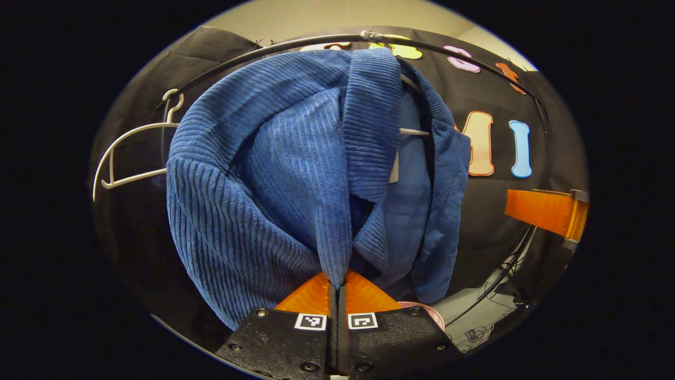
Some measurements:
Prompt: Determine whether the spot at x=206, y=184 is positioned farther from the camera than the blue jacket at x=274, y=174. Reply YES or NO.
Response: NO

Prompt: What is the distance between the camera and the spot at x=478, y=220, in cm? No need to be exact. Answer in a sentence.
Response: Along the camera's viewing axis, the spot at x=478, y=220 is 49cm out.

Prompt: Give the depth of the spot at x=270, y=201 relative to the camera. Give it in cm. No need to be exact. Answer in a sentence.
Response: From the viewpoint of this photo, the spot at x=270, y=201 is 11cm away.

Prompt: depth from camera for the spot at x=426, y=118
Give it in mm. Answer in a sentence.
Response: The spot at x=426, y=118 appears at a camera distance of 170mm.

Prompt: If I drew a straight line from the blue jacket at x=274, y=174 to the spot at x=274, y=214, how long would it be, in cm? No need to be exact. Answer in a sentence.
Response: Measured point to point, the blue jacket at x=274, y=174 and the spot at x=274, y=214 are 3cm apart.

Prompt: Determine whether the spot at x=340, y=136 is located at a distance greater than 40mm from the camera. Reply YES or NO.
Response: YES

